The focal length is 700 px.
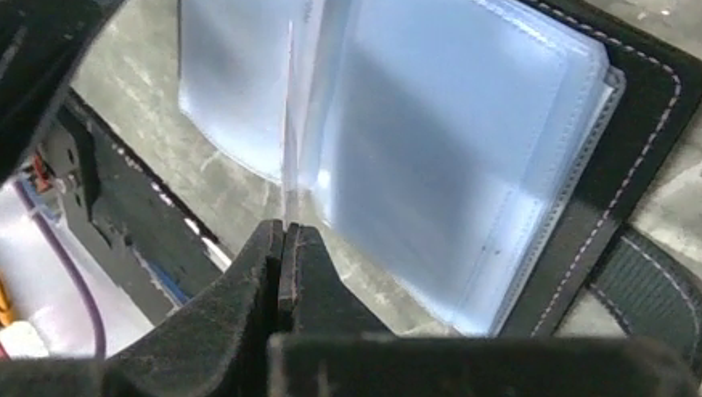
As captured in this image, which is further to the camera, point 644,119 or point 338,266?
point 338,266

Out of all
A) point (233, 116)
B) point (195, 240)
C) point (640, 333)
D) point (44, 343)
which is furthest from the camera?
point (44, 343)

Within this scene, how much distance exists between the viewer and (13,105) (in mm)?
204

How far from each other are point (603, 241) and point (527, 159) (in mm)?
25

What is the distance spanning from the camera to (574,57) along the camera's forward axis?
13.0cm

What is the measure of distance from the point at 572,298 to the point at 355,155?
0.07 meters

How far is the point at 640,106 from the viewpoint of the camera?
132 mm

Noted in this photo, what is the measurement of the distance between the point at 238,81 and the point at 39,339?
0.64 m

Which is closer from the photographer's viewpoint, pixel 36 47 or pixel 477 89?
pixel 477 89

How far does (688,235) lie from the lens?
0.470 feet

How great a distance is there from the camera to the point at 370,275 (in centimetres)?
23.2

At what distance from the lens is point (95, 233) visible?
16.31 inches

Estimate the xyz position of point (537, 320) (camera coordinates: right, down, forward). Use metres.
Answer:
(0.046, 0.030, 0.178)

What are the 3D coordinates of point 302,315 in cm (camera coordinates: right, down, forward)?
(-0.6, 1.5, 9.2)

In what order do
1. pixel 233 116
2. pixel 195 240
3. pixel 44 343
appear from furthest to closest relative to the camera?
pixel 44 343
pixel 195 240
pixel 233 116

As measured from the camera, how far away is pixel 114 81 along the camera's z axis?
12.59 inches

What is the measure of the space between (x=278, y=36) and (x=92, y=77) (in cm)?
18.3

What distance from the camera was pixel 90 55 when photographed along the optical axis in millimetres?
326

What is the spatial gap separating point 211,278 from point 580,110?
23.3cm

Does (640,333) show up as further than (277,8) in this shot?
No

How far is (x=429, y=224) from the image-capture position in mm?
182

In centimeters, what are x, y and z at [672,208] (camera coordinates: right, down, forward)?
(6.4, 0.2, 14.3)

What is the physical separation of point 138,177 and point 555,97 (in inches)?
10.02
